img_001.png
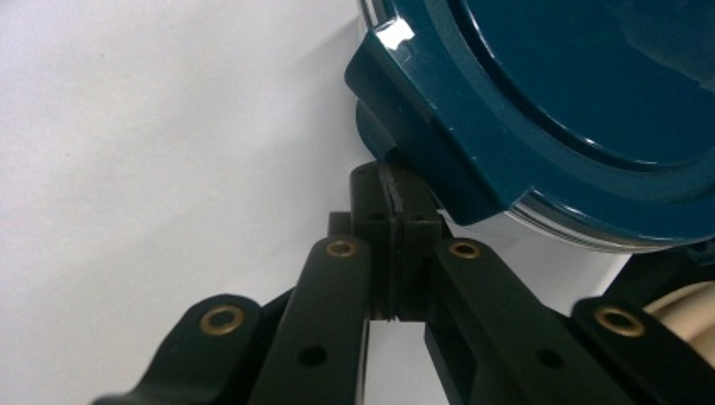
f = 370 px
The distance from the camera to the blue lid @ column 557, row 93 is 94 mm.
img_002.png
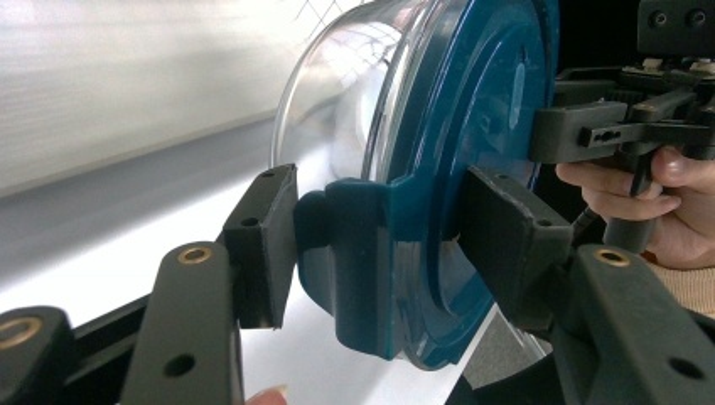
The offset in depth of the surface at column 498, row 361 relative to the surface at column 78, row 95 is 1233 mm.
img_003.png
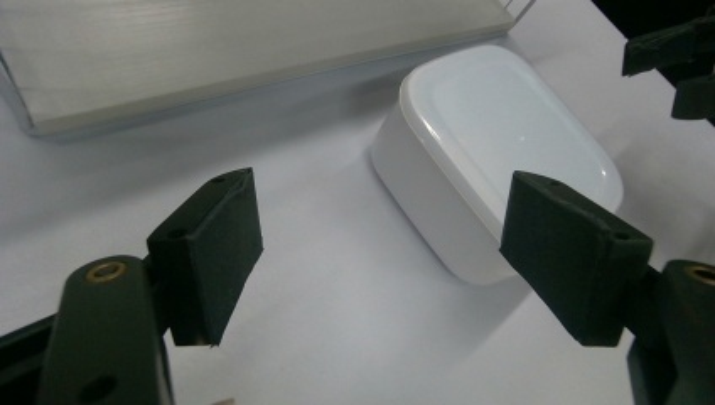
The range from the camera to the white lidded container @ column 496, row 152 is 187 mm.
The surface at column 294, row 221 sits 200 mm from the camera.
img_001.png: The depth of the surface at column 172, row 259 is 129 mm.
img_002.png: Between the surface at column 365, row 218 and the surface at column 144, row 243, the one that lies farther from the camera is the surface at column 144, row 243.
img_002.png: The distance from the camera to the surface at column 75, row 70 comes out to 237 mm.
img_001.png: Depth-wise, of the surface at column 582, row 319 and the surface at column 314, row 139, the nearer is the surface at column 582, row 319.
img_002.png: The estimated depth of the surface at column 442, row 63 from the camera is 91 mm.
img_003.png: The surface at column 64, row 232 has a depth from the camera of 158 mm.
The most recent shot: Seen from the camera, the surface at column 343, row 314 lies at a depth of 187 mm.
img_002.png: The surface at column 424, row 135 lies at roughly 92 mm from the camera.
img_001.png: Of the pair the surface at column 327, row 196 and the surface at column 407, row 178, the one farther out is the surface at column 327, row 196.
